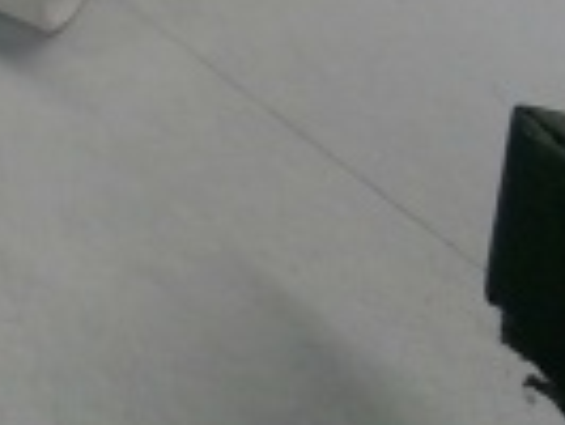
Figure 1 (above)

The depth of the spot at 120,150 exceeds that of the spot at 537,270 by 0.048 metres.
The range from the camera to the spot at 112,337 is 0.132 metres.
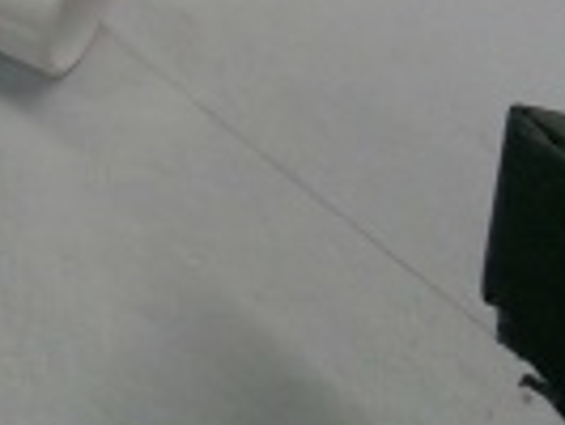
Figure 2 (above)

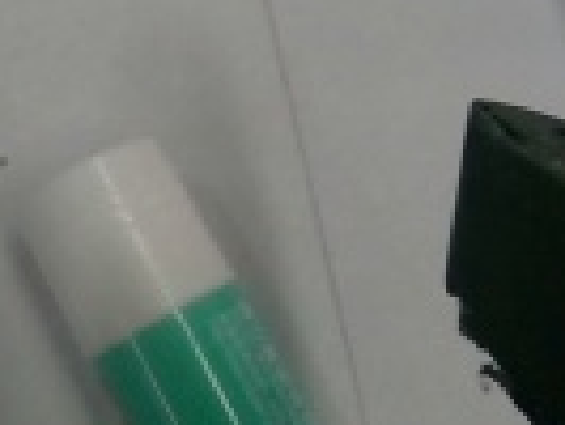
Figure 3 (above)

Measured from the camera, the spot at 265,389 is 0.133 metres away.
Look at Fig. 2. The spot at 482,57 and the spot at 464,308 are 0.054 metres apart.
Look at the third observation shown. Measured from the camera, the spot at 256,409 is 0.131 metres away.
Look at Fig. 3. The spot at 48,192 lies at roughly 0.132 metres from the camera.
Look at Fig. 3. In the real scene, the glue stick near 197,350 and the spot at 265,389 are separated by 0.011 metres, point to point.
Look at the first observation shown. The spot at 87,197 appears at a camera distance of 0.142 metres.
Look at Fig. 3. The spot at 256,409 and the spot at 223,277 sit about 0.019 metres from each other.
